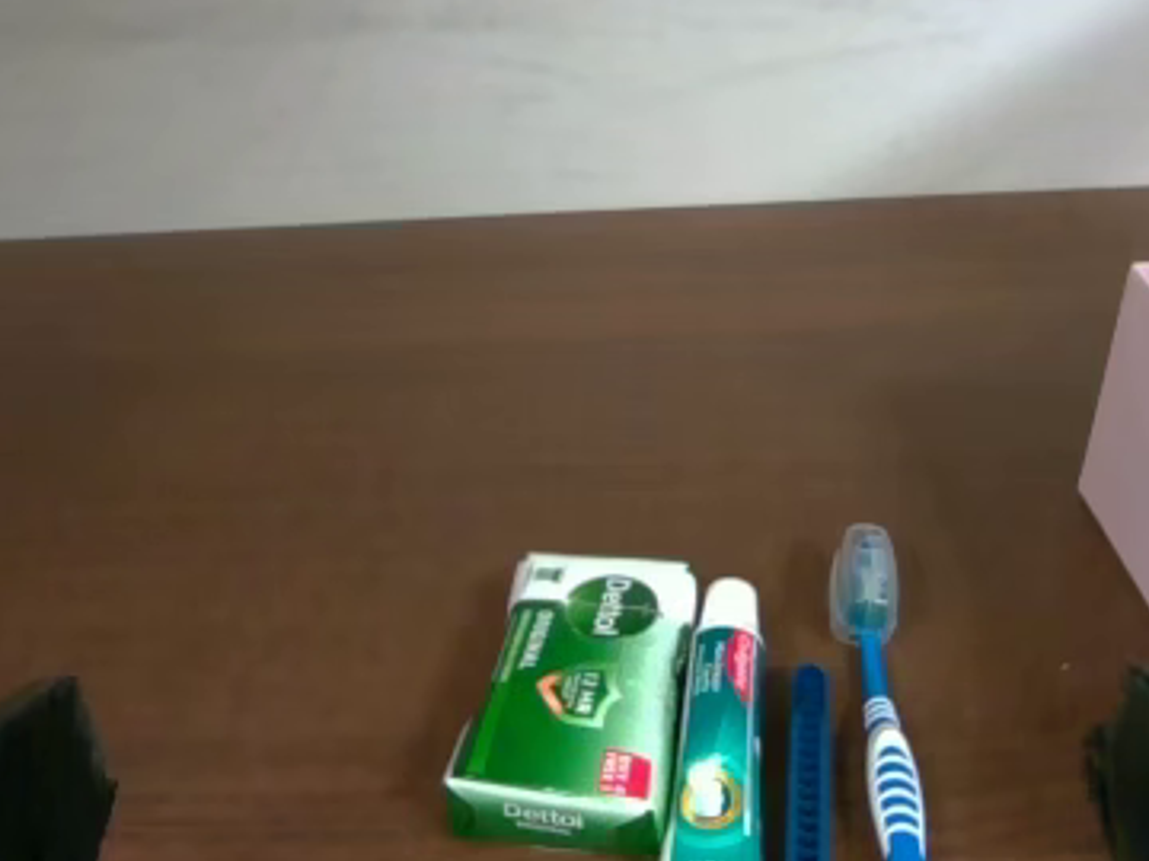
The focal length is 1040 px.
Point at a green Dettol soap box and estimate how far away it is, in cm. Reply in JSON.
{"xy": [560, 773], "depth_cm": 26.1}
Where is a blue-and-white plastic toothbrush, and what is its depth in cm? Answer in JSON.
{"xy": [866, 566], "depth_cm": 32.5}
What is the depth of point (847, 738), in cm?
29.9
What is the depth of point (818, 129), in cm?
60.6
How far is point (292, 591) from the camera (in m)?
0.365
